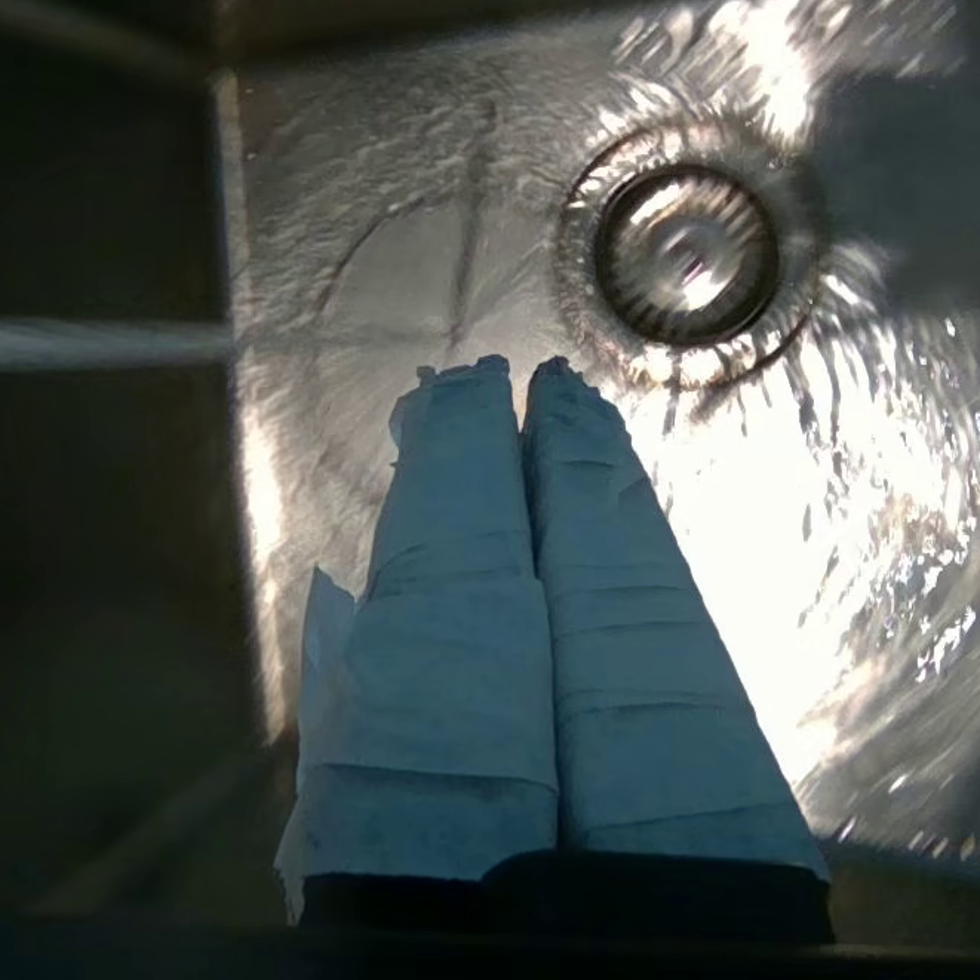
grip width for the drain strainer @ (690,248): 4.6 inches
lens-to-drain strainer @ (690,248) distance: 17.1 inches
